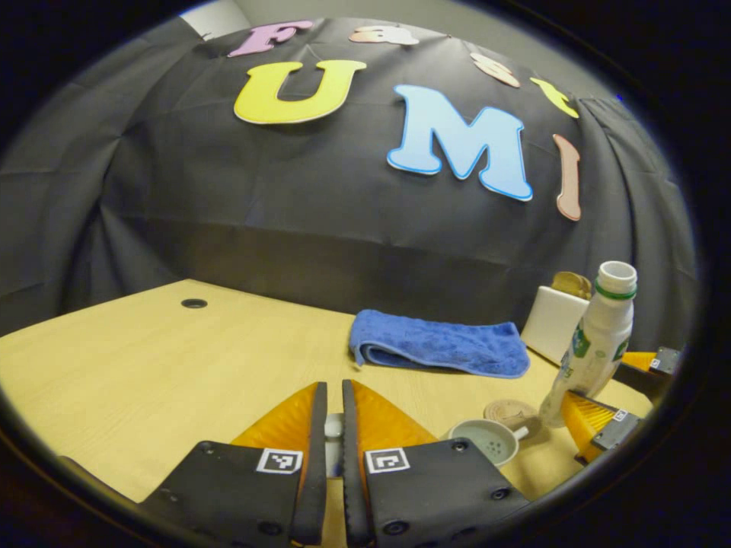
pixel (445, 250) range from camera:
22.5 inches
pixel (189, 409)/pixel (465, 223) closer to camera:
Pixel (189, 409)
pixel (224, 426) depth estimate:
6.3 inches
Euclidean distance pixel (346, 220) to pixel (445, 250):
9.8 inches
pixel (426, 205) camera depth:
21.8 inches
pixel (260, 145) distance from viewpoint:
20.1 inches
